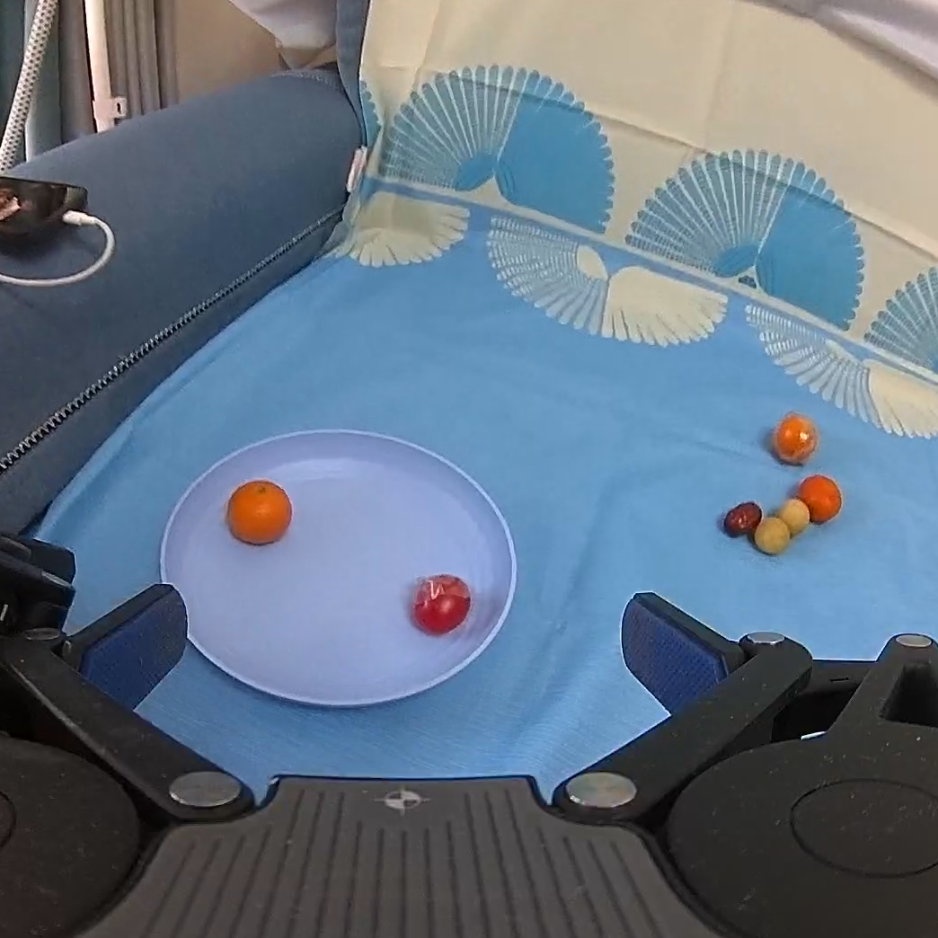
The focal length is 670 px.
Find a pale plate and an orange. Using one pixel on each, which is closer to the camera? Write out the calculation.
Pale plate: pixel (268, 671), depth ~ 32.5 cm
Orange: pixel (259, 511), depth ~ 37.9 cm
Depths: 32.5 < 37.9
Closer: pale plate
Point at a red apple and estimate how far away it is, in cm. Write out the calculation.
Position in the image: (440, 604)
Edge pixels: (434, 636), (447, 574)
Apparent size = sqrt((447 - 434)**2 + (636 - 574)**2) = 63 px
Physical size ~ 3.4 cm
Depth = focal length * physical size / apparent size = 670 * 3.4 / 63 = 36.2 cm
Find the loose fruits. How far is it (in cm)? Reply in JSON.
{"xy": [784, 514], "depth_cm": 42.3}
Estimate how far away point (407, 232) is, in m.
0.74
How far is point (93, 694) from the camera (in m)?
0.07
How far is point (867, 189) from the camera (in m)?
0.56
